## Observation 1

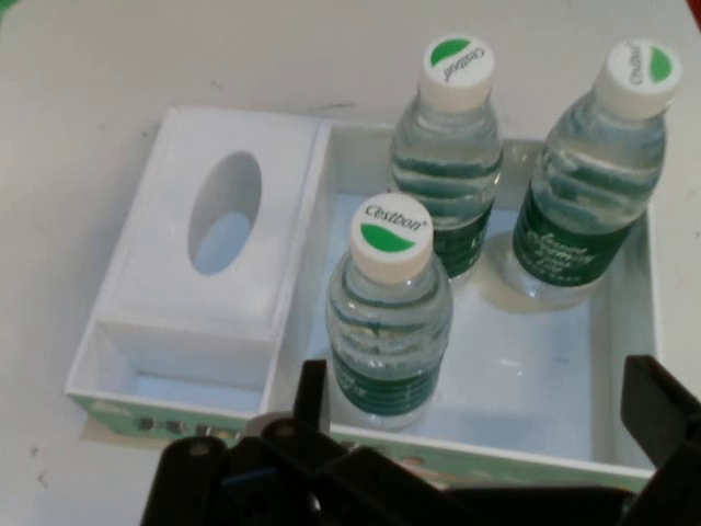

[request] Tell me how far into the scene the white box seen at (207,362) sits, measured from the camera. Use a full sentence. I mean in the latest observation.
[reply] The white box seen at (207,362) sits 38.6 cm from the camera.
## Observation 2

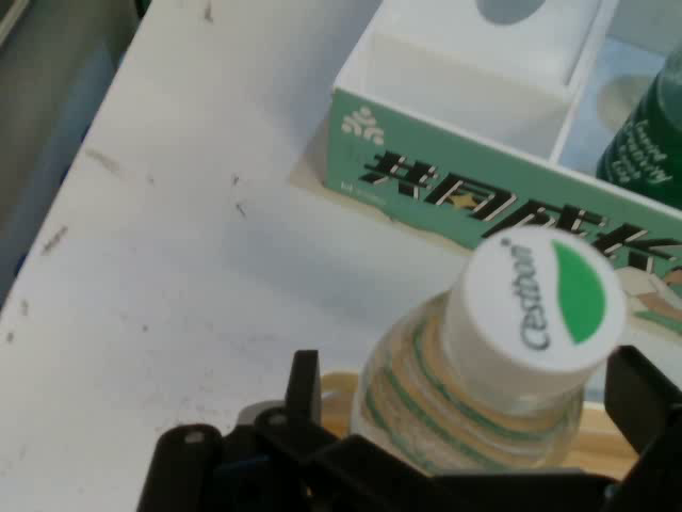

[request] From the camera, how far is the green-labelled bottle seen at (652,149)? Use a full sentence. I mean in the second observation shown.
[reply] The distance from the camera to the green-labelled bottle seen at (652,149) is 28.4 cm.
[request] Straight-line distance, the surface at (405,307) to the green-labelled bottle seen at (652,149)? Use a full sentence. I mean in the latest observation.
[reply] The vector from the surface at (405,307) to the green-labelled bottle seen at (652,149) has a length of 13.5 cm.
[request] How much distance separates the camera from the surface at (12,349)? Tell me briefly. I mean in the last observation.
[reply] The scene depth at the surface at (12,349) is 31.2 cm.
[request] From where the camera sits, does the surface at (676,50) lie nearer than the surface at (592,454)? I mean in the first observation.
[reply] no
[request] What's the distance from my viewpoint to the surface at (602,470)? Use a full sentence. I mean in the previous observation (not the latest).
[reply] Judging by eye, the surface at (602,470) is 30.5 cm from the camera.
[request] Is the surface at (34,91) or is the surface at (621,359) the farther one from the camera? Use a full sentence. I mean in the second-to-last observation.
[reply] Measured from the camera, the farther of the surface at (34,91) and the surface at (621,359) is the surface at (34,91).
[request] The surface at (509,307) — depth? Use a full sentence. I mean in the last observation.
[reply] Relative to the camera, the surface at (509,307) sits at a depth of 12.0 cm.
